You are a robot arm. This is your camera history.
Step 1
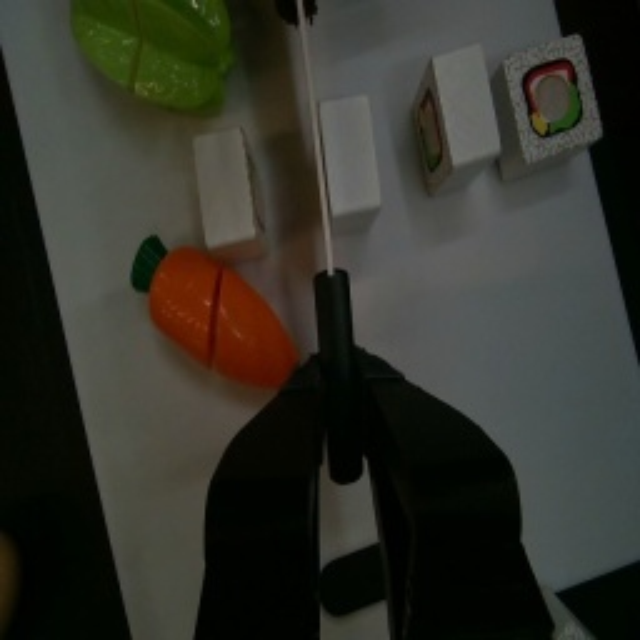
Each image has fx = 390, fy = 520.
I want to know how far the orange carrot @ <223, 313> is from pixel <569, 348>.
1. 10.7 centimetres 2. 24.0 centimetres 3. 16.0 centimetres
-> 3
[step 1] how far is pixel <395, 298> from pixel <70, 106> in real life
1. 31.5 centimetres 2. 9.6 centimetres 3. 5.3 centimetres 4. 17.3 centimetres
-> 4
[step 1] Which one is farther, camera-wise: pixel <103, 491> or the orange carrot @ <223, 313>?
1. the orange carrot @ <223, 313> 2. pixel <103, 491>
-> 2
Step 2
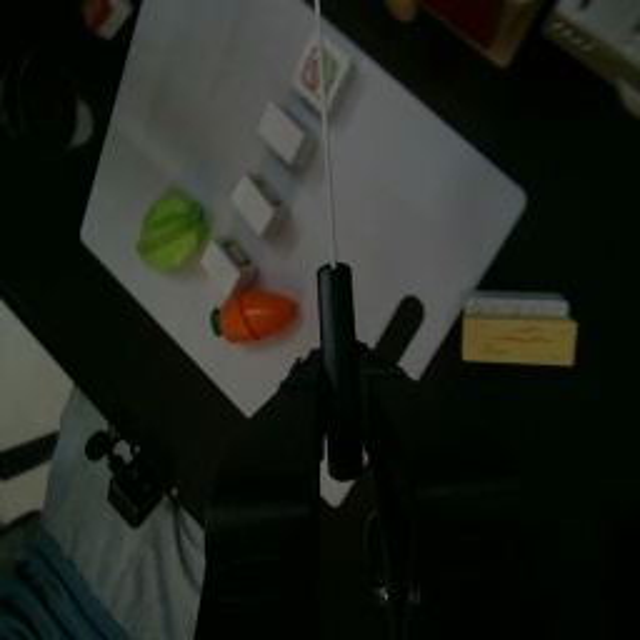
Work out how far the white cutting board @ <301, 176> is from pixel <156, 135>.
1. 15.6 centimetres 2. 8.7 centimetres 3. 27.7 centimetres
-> 1
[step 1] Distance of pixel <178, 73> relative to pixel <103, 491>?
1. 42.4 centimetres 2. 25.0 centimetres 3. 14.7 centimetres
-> 3
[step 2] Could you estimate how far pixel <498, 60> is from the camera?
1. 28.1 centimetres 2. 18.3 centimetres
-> 1
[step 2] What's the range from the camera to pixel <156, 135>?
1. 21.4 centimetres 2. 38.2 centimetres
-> 2
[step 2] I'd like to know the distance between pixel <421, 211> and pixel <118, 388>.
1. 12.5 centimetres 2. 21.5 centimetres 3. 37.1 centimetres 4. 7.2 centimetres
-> 3
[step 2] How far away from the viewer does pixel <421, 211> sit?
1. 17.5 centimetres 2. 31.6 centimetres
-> 2
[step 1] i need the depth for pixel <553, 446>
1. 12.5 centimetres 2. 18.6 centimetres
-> 2
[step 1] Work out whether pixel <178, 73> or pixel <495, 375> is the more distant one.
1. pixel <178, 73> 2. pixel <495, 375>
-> 2
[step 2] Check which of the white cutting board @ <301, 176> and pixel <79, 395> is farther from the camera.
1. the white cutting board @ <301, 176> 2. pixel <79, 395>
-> 2
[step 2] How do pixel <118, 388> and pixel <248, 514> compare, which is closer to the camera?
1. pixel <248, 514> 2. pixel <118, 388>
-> 1
